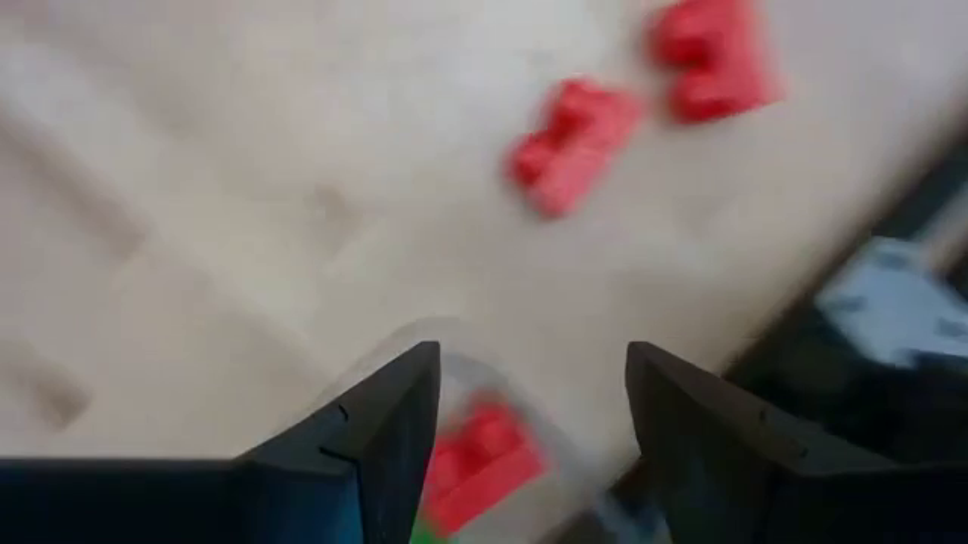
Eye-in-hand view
What's the physical length of the red two-stud block at (563, 156) (centimetres)? Use a full sentence.
Answer:
At full length, the red two-stud block at (563, 156) measures close to 6.3 cm.
